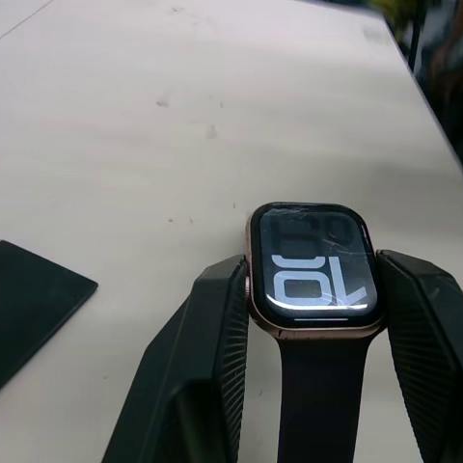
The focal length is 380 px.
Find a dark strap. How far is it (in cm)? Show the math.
Pixel: (320, 404)
Edge pixels: (281, 398), (360, 397)
Size in the image = √((360 − 281)² + (398 − 397)²) = 79 px
Physical size ≈ 1.8 cm
Depth = focal length × physical size ÷ size in the image = 380 × 1.8 ÷ 79 = 8.7 cm
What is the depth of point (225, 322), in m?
0.07
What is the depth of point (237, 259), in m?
0.10
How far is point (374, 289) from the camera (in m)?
0.09
